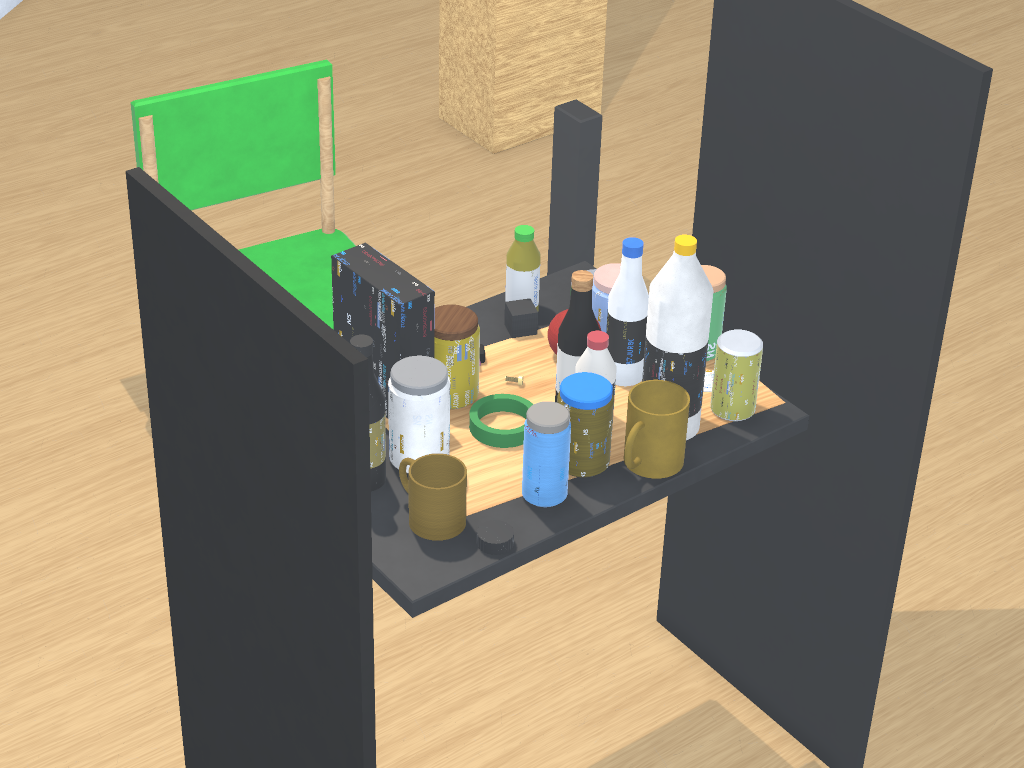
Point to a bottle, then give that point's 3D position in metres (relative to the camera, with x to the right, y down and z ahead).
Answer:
(523, 267), at (0.018, -0.179, 2.986)

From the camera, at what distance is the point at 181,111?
3823mm

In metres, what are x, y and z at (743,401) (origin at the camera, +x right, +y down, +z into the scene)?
(0.334, 0.025, 2.810)

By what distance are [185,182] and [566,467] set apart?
5.125 ft

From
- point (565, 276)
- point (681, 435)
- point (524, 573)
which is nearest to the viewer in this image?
point (681, 435)

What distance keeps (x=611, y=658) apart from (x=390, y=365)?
1.21m

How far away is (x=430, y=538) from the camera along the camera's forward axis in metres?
2.60

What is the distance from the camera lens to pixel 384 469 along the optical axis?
2681 millimetres

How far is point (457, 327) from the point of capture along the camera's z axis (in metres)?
2.77

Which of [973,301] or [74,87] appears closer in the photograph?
[973,301]

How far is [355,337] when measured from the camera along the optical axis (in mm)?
2575

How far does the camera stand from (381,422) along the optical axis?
8.618 feet

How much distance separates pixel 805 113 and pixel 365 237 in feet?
7.14

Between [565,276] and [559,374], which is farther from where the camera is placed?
[565,276]

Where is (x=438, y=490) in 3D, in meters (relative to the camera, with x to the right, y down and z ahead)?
(-0.096, 0.139, 2.549)

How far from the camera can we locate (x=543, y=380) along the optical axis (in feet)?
9.53

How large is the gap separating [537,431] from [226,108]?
1544mm

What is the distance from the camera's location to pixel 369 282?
2718mm

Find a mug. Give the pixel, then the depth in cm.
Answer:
[656, 428], 266.8 cm
